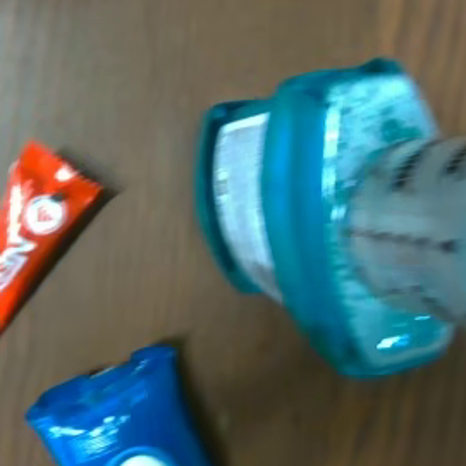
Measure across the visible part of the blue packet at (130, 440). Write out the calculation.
Actual span ≈ 5.4 cm
Edges: (59, 464), (190, 420)
Span in pixels = √((190 − 59)² + (464 − 420)²) = 138 px
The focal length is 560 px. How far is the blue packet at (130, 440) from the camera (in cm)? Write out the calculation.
Distance from the camera = focal length × actual span ÷ span in pixels = 560 × 5.4 ÷ 138 = 21.9 cm
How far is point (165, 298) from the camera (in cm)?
24.4
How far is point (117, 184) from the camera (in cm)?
23.7
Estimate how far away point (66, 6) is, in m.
0.229
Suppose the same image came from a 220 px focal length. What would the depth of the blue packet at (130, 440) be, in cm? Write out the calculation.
Distance from the camera = focal length × actual span ÷ span in pixels = 220 × 5.4 ÷ 138 = 8.6 cm
